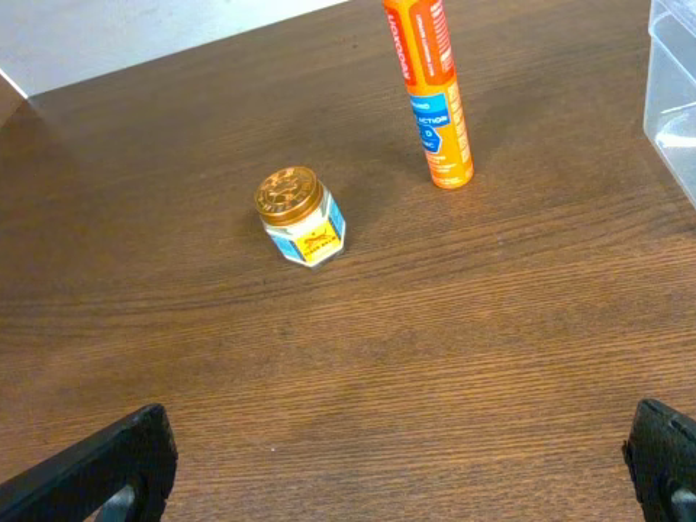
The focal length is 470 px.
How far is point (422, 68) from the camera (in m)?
0.241
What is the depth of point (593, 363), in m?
0.213
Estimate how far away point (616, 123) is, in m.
0.304
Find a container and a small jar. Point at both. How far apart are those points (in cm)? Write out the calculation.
Container: pixel (422, 67), depth ≈ 24.1 cm
Small jar: pixel (296, 205), depth ≈ 26.1 cm
Gap across the image ≈ 9.7 cm
Depth gap = 26.1 - 24.1 = 2.0 cm
Total distance = sqrt(gap across the image^2 + depth gap^2) = sqrt(9.7^2 + 2.0^2) = 9.9 cm
